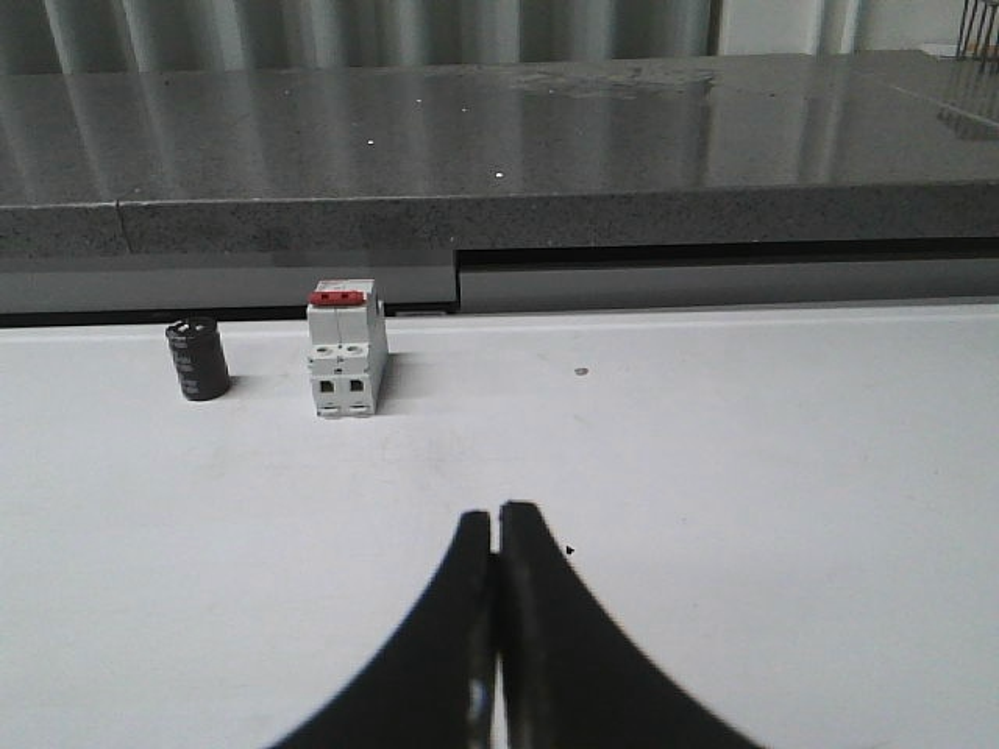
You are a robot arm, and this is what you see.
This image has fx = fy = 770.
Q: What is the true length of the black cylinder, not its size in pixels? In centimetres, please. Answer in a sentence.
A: Taking its longest dimension, the black cylinder measures about 5.1 centimeters.
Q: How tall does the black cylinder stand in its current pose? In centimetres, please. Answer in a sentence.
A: As it sits, the black cylinder is 4.8 centimeters tall.
